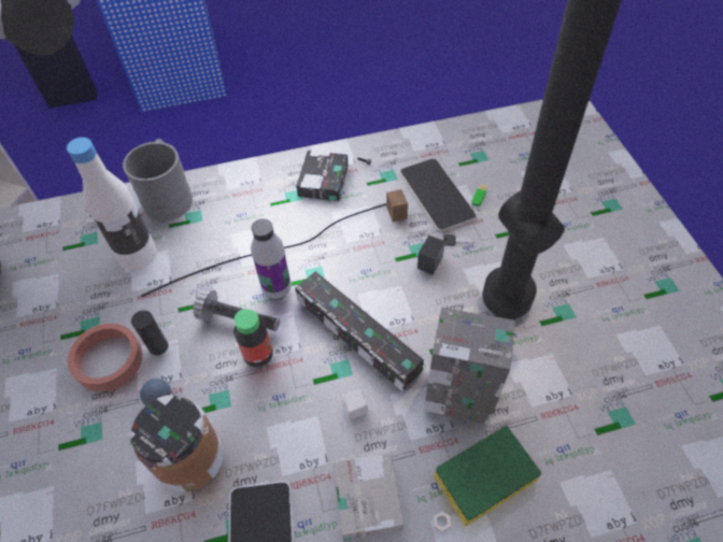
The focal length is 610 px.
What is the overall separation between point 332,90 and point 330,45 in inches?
10.56

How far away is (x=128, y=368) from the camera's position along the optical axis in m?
0.827

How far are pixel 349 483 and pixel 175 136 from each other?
1617 millimetres

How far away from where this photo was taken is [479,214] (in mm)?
999

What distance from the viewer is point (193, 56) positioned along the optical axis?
6.574ft

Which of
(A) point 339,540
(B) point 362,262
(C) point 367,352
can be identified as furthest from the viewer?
(B) point 362,262

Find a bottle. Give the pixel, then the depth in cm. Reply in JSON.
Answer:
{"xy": [269, 259], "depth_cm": 83.6}

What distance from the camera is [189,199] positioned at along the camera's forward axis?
3.331 ft

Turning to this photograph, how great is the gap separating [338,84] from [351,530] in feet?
5.837

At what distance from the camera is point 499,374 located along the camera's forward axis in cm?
67.4

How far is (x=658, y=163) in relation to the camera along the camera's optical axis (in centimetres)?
192.1

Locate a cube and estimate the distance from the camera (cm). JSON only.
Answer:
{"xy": [355, 403], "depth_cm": 78.5}

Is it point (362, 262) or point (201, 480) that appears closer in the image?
point (201, 480)

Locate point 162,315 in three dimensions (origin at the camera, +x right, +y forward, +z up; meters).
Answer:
(-0.292, 0.901, -0.066)

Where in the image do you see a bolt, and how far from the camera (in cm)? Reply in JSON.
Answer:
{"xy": [218, 308], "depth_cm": 86.9}

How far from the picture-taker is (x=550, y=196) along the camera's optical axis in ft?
2.265

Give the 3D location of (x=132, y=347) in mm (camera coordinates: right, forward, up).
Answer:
(-314, 843, -106)

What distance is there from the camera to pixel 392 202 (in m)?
0.967

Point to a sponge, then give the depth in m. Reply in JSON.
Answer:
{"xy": [486, 474], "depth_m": 0.723}

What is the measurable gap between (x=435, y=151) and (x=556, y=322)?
386mm

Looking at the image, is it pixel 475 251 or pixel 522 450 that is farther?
pixel 475 251
